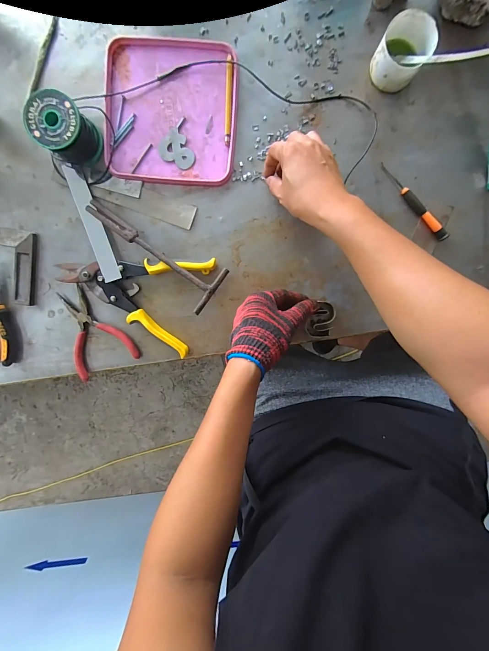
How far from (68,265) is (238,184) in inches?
11.30

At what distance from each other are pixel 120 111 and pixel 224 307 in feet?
1.05

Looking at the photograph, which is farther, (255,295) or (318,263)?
(318,263)

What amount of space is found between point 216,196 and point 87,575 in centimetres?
207.0

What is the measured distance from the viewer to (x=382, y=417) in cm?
44.1

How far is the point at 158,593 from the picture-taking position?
26.5cm

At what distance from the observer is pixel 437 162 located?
17.69 inches

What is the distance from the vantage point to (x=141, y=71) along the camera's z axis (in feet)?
1.43

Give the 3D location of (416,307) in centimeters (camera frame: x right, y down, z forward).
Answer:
(16.6, -1.7, 29.3)

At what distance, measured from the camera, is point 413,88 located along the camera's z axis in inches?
17.03

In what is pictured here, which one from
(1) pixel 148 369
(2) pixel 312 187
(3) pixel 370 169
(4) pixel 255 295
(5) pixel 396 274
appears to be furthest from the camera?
(1) pixel 148 369

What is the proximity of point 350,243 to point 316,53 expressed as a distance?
0.31 m

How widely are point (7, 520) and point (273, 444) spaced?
1604 millimetres

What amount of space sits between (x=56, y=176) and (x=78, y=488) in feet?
4.59

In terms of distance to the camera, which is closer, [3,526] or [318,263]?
[318,263]

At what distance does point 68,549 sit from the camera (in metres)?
1.49

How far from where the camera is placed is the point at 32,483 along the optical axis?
1358mm

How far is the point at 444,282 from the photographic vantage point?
0.927 ft

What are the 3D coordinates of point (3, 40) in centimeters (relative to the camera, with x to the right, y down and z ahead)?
(-35.2, -41.7, 44.4)

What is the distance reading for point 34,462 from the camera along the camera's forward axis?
1.33 m

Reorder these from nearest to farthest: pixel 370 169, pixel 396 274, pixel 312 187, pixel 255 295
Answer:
1. pixel 396 274
2. pixel 312 187
3. pixel 255 295
4. pixel 370 169

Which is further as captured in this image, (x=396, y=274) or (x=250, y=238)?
(x=250, y=238)

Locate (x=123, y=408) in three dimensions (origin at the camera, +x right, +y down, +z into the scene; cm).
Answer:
(-51.8, 35.9, 130.7)
